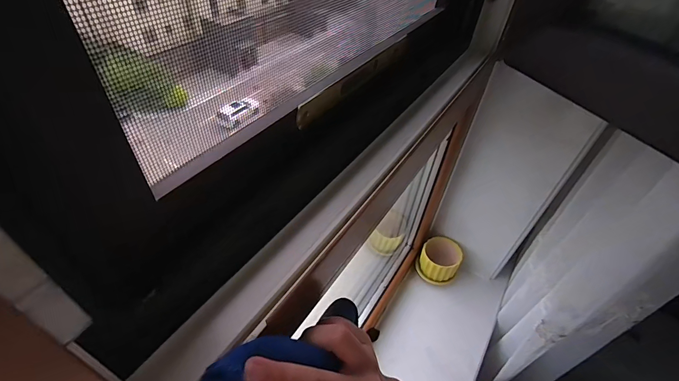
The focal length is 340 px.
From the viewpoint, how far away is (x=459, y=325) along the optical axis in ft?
2.34

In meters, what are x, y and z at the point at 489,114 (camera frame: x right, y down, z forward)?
(0.287, -0.145, 0.649)

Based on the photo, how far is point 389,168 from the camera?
29.7 centimetres

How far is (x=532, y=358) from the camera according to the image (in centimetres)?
58.2

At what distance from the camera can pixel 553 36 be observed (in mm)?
394

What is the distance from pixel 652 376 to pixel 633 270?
1201mm

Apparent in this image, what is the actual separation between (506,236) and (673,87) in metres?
0.48

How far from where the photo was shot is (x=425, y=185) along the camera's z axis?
663 millimetres

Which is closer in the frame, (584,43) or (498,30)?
(584,43)

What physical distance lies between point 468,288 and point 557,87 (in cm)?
48.9

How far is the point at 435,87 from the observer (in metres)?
0.40

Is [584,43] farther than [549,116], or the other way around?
[549,116]

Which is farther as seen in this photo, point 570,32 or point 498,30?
point 498,30

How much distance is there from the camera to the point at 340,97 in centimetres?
29.4

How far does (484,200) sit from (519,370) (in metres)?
0.33

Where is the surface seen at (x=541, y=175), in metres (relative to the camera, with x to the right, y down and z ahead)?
(0.361, -0.026, 0.606)

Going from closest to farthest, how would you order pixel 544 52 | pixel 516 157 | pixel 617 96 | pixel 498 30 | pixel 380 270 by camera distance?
1. pixel 617 96
2. pixel 544 52
3. pixel 498 30
4. pixel 516 157
5. pixel 380 270

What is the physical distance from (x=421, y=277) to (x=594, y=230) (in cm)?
35.5

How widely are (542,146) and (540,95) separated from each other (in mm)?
91

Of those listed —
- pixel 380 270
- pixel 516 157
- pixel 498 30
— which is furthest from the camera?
pixel 380 270

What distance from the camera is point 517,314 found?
0.66 m

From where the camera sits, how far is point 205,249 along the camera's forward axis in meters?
0.20

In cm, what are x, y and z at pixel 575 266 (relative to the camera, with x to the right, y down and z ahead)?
(39.5, 12.7, 56.7)
